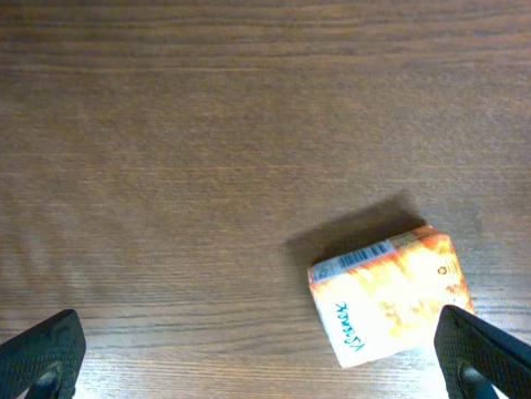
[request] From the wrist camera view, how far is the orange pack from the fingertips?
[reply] 11.0 centimetres.
